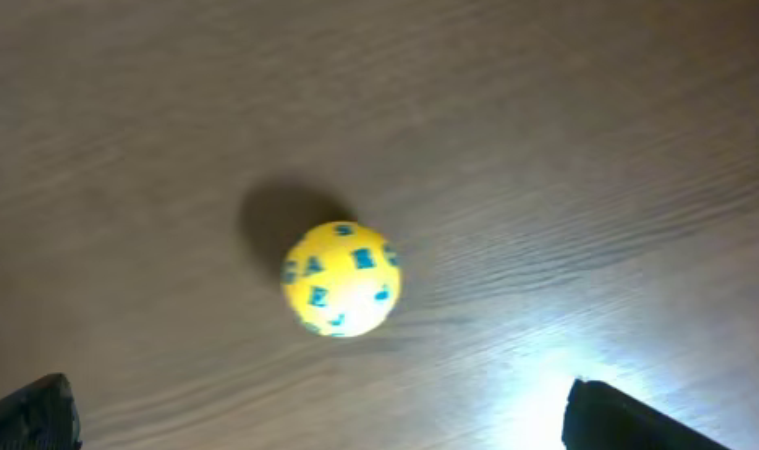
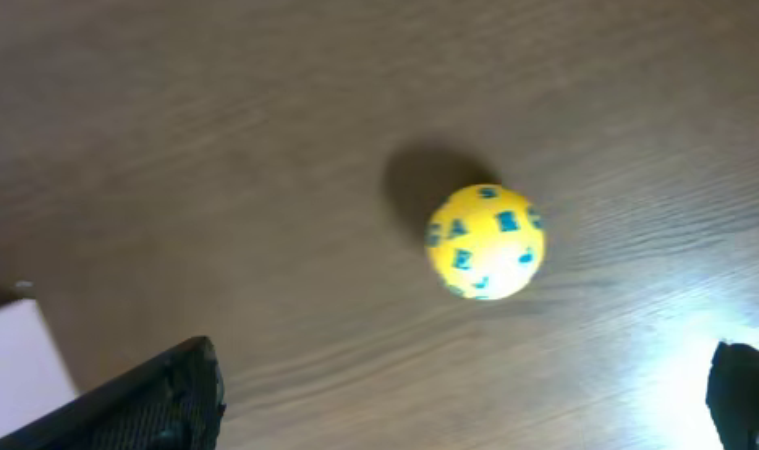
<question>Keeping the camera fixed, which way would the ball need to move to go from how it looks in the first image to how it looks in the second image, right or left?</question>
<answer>right</answer>
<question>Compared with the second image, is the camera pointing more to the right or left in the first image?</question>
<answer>right</answer>
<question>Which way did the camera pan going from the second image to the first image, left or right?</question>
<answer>right</answer>
